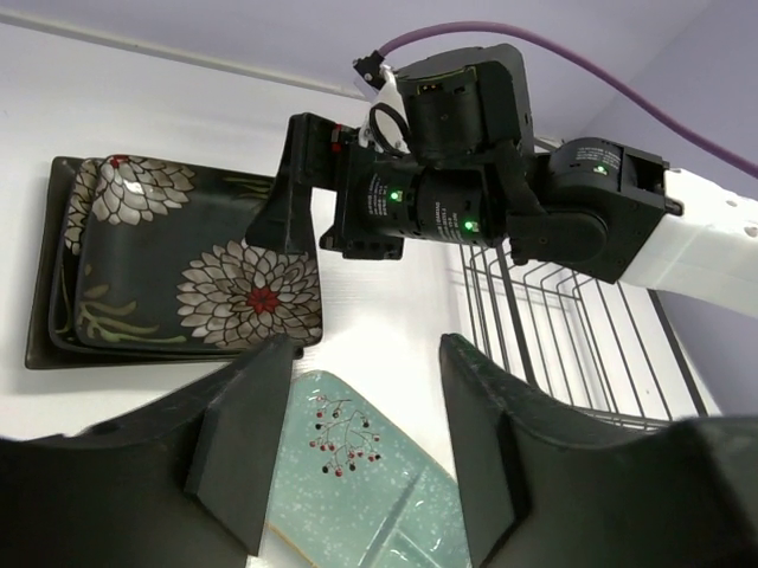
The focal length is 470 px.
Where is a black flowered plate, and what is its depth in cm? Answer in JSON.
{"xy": [172, 281], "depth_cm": 40.0}
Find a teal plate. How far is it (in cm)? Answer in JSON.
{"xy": [361, 499], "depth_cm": 39.1}
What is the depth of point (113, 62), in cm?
52.7
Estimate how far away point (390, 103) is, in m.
0.311
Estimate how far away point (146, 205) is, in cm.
41.7
